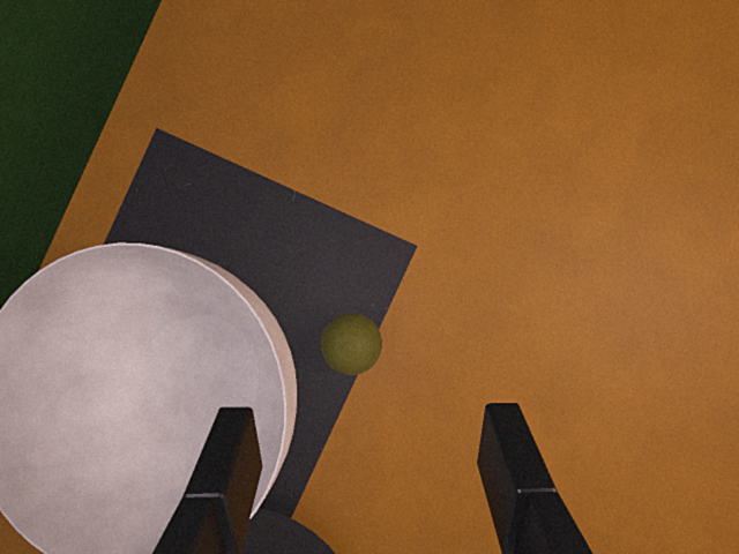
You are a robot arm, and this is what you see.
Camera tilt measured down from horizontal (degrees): 85
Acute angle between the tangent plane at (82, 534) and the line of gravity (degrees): 5
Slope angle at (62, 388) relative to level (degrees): 58
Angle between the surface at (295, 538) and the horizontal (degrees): 13
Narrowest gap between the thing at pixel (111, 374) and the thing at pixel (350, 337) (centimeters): 3
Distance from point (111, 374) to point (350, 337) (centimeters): 25
